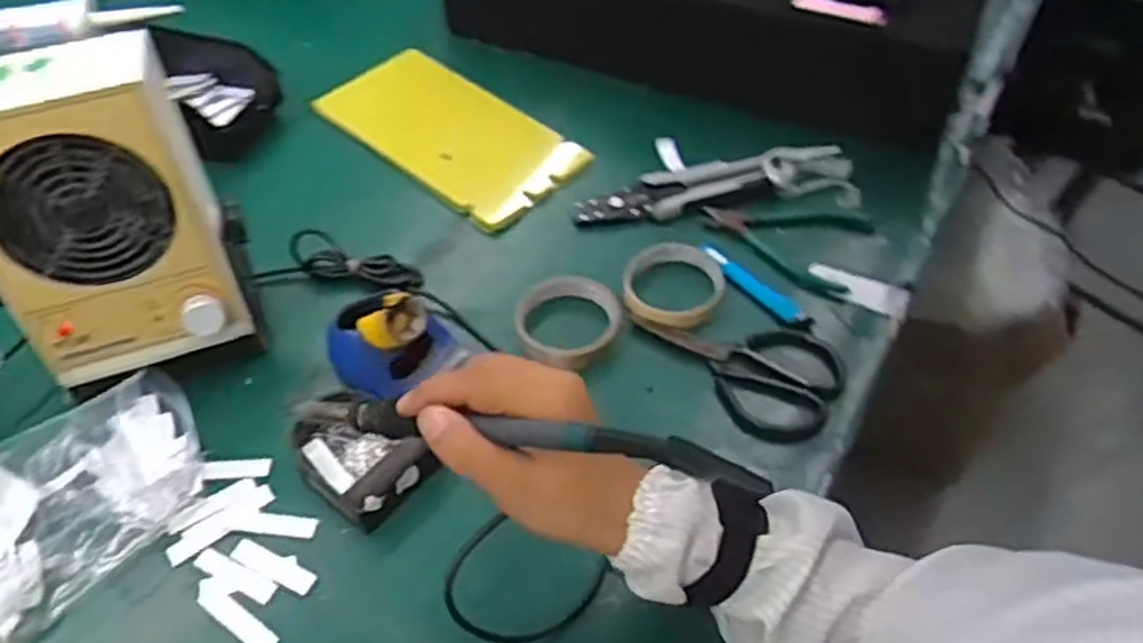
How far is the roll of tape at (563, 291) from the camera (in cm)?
73.1
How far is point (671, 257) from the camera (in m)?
0.752
